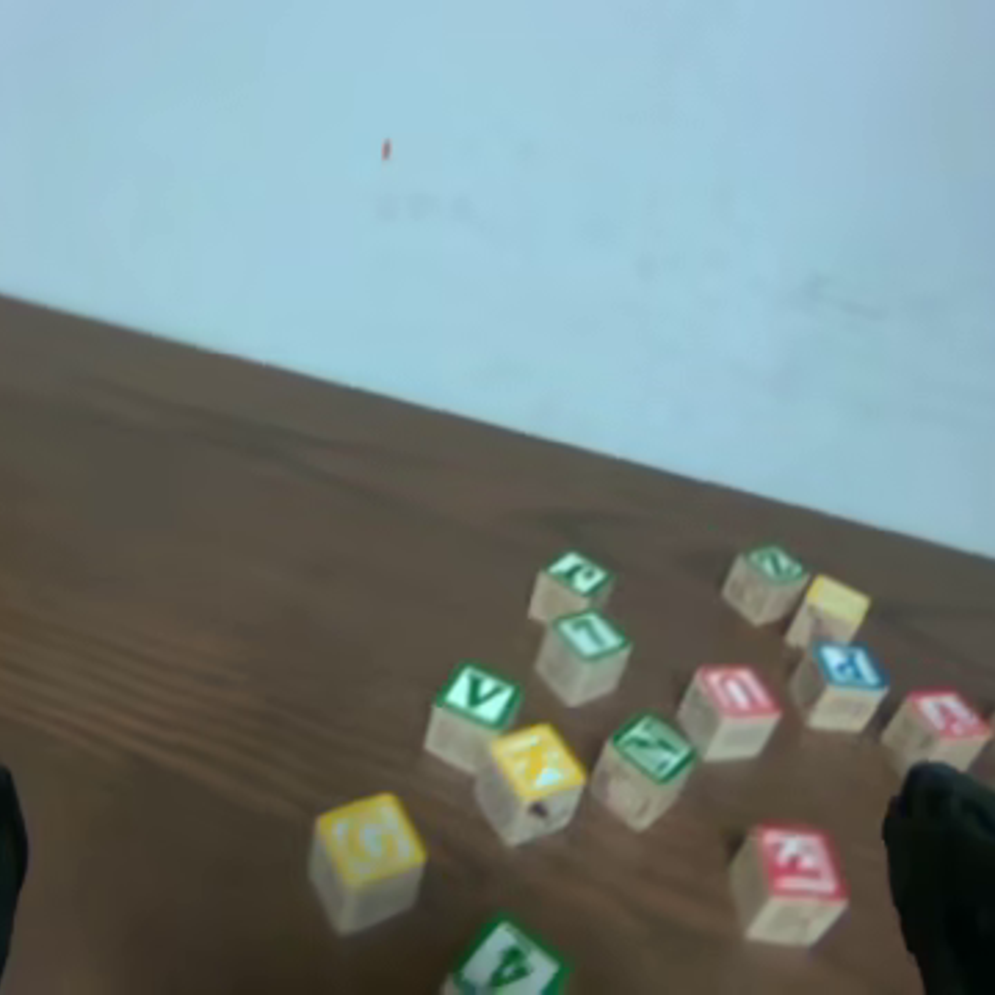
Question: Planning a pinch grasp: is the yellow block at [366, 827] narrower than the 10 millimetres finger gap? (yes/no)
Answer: no

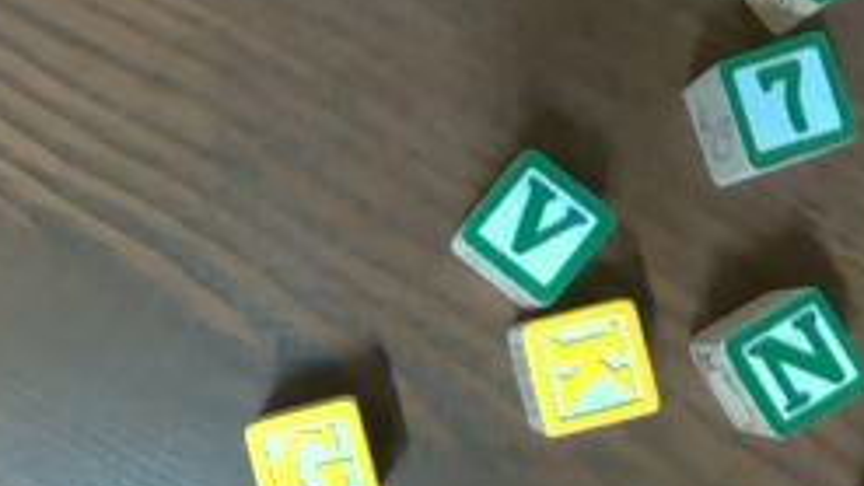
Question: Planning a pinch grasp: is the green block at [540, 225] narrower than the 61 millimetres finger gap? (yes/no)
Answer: yes

